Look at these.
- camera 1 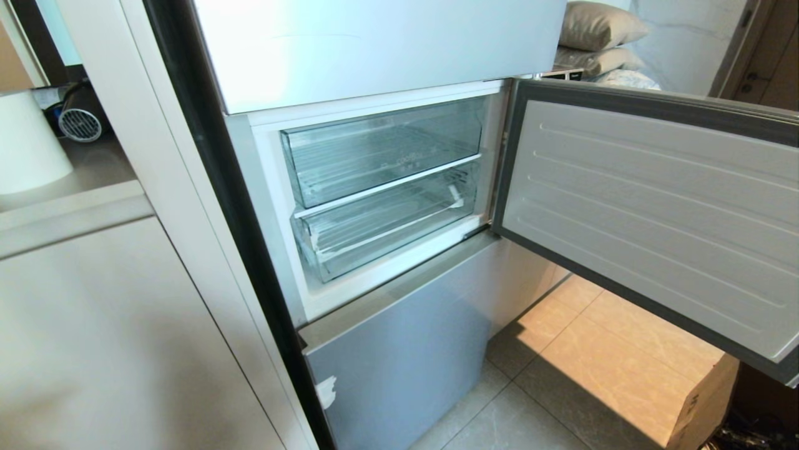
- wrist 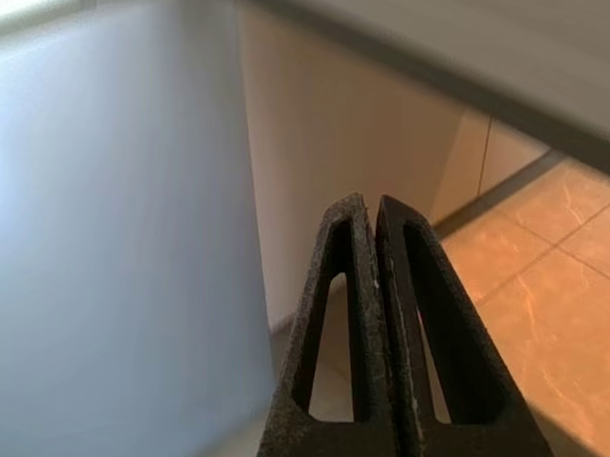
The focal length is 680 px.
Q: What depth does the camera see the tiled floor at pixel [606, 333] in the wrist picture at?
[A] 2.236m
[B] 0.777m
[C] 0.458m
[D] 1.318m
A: D
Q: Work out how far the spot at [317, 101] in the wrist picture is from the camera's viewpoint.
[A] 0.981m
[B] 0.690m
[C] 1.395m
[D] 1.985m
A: A
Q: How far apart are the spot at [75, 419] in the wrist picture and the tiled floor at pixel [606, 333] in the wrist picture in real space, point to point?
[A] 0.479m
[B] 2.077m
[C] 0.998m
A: C
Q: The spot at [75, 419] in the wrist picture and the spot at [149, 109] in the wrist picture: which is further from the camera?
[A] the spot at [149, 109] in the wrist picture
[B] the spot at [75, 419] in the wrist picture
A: B
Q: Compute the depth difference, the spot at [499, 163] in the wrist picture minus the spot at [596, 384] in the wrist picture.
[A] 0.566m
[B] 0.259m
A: B
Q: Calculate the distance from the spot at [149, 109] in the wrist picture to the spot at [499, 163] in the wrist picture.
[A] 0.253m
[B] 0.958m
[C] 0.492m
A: B
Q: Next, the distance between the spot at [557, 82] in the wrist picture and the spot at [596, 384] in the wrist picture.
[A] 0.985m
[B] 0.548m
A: A
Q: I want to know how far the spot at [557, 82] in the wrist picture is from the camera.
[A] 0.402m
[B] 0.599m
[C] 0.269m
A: A
